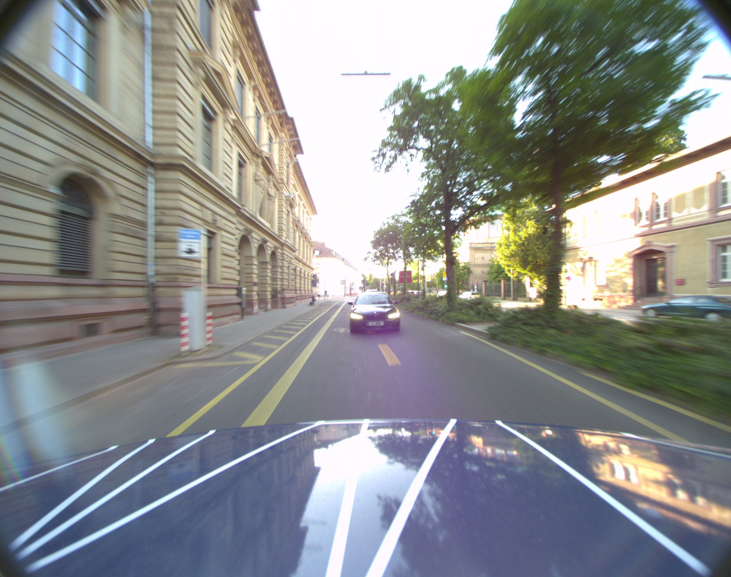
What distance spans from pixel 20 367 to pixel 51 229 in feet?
9.86

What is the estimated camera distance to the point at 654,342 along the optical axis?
466cm

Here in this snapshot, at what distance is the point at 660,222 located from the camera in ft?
61.1

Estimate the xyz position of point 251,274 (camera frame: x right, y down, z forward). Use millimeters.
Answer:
(-6962, -1035, 15516)

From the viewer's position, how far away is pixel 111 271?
23.0ft

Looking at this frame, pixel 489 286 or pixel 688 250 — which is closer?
pixel 688 250

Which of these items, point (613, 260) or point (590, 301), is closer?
point (613, 260)

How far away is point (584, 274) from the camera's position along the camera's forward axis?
24436 mm

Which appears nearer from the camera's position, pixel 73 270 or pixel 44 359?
pixel 44 359

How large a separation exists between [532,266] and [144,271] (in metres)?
33.3

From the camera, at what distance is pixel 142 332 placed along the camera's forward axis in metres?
7.76

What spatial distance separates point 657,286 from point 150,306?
30695 millimetres

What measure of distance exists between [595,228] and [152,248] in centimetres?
3181

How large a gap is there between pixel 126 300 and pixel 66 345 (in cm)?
196

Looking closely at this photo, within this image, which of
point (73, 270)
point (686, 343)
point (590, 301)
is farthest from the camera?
point (590, 301)

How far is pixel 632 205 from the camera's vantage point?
2025cm

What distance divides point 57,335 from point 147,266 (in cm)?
307

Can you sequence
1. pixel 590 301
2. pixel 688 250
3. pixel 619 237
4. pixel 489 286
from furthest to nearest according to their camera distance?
pixel 489 286, pixel 590 301, pixel 619 237, pixel 688 250

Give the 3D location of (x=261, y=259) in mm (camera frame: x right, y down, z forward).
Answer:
(-7495, -2304, 18250)

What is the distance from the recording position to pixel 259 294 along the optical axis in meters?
18.2

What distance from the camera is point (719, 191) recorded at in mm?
15679

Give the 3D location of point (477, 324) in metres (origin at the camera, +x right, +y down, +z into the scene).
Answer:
(4.37, 1.30, 10.19)

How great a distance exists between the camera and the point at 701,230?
1628cm
